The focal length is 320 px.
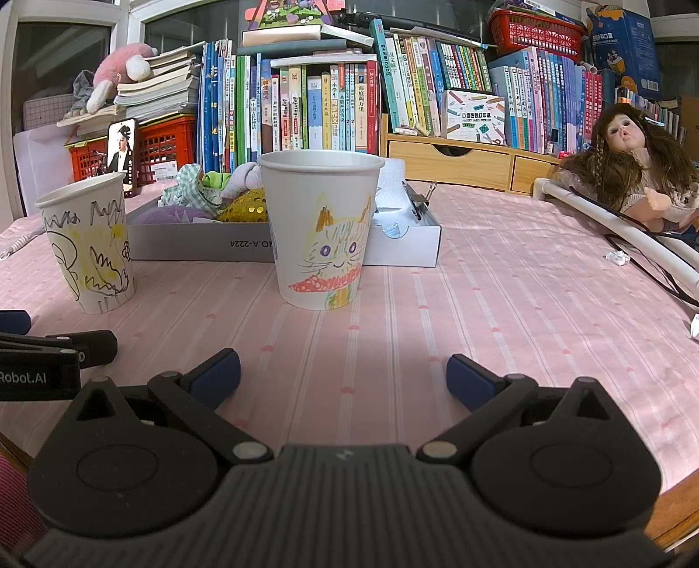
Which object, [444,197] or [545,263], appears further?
[444,197]

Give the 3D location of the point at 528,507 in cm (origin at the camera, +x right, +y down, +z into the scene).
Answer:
(2.9, 3.7, 3.6)

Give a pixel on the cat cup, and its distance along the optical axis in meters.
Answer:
(321, 230), 0.170 meters

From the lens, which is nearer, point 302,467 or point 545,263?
point 302,467

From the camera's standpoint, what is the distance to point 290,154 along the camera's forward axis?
8.00 inches

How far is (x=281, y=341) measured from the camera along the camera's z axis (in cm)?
16.9

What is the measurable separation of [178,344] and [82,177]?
0.74 meters

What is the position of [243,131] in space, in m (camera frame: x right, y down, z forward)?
(-0.197, -0.285, 0.567)

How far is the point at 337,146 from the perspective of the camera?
59.1 cm

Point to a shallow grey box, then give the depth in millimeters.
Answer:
(197, 244), 244 millimeters

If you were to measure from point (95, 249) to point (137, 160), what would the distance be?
47.7 centimetres

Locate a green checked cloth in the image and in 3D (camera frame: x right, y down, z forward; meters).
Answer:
[188, 192], at (-0.154, -0.083, 0.285)

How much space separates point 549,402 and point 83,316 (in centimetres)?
26.7

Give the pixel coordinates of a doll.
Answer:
[629, 166]

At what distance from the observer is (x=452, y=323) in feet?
0.61

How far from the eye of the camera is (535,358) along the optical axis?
6.15 inches

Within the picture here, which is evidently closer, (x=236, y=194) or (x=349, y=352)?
(x=349, y=352)

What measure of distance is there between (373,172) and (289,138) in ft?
1.59

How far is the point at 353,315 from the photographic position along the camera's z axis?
193mm

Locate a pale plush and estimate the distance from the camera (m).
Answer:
(244, 179), 0.325 m

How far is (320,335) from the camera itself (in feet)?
0.58

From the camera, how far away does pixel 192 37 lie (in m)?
0.69
